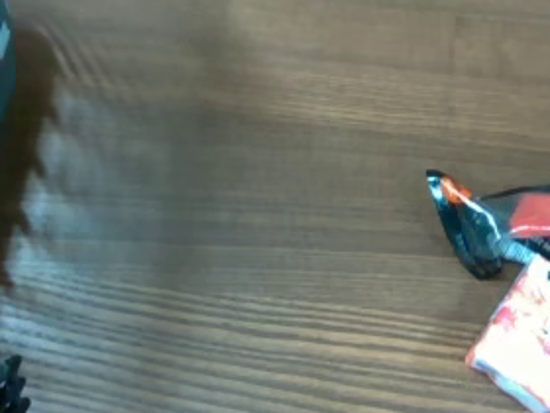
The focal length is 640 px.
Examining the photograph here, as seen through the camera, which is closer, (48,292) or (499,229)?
(499,229)

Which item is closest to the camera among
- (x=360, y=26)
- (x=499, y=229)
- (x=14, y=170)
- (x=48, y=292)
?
(x=499, y=229)

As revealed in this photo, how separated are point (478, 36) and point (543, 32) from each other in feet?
0.164

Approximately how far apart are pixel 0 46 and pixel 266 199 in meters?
0.180

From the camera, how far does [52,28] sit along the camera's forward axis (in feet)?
1.465

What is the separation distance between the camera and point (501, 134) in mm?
418

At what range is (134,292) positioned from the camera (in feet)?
1.258

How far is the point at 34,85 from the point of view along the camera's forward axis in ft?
1.414

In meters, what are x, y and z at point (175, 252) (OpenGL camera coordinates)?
(-0.058, -0.027, -0.391)

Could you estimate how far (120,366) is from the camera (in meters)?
0.369

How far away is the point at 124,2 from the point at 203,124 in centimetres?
11.3

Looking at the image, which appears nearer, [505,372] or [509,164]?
[505,372]

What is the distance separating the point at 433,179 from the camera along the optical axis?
376 millimetres

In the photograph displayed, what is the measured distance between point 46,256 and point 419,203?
0.229 meters

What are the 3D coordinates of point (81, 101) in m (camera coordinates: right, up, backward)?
(-0.125, 0.069, -0.427)

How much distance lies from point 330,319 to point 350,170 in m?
0.097

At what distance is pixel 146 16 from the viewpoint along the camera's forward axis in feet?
1.478

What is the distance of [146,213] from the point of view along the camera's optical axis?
1.312ft

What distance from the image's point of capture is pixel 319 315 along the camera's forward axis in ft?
1.239

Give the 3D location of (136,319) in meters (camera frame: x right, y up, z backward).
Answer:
(-0.078, -0.065, -0.378)

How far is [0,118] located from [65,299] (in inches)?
5.04

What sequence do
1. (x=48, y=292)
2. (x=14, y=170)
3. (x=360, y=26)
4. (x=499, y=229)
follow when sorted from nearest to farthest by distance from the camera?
(x=499, y=229) < (x=48, y=292) < (x=14, y=170) < (x=360, y=26)

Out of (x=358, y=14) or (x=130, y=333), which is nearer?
(x=130, y=333)
